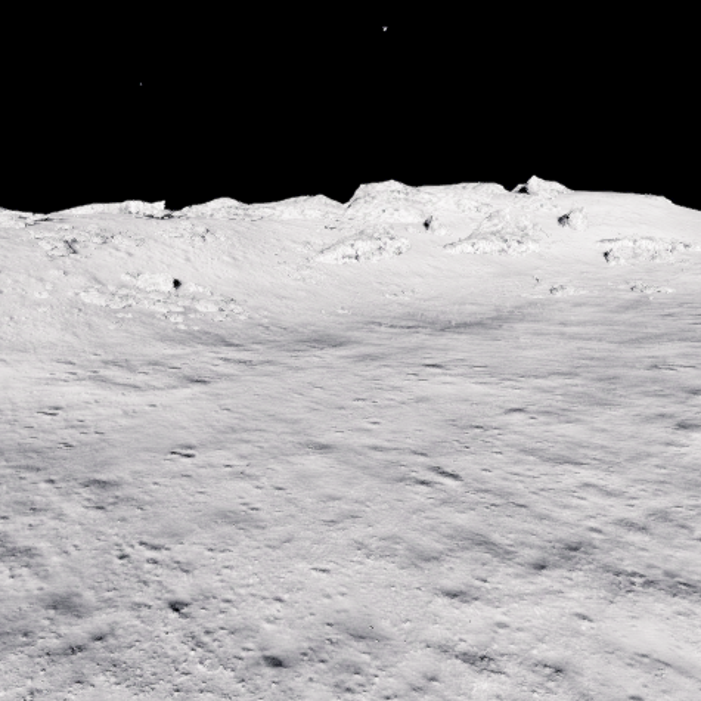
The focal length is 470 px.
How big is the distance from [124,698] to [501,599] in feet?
23.6

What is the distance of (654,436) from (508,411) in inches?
192

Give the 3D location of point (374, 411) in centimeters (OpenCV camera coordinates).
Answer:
(86, 234, 1843)

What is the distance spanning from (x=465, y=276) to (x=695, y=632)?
41.0m

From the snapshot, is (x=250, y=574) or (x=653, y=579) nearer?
(x=250, y=574)

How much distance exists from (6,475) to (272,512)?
774cm

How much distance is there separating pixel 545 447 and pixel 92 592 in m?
13.8

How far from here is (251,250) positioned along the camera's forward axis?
1793 inches

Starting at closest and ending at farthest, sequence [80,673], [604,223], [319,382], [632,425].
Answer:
[80,673]
[632,425]
[319,382]
[604,223]

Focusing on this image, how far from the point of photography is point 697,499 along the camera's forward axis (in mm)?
14059

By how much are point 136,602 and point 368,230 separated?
51904 millimetres

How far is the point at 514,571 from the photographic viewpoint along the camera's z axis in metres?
10.8

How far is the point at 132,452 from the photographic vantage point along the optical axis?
14307 mm

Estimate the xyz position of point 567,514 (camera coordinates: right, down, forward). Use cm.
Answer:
(579, 440, 1309)

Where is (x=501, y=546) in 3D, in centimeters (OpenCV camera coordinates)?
(357, 470, 1157)

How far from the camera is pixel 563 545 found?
11859 millimetres

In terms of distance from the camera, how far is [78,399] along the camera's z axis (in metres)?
18.3

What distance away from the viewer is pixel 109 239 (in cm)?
3866

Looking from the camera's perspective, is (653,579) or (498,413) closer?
(653,579)

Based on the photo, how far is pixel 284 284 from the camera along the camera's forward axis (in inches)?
1584

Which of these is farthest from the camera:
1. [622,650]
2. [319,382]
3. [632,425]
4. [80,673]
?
[319,382]

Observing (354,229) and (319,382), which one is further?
(354,229)

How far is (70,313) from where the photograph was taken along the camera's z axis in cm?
2705
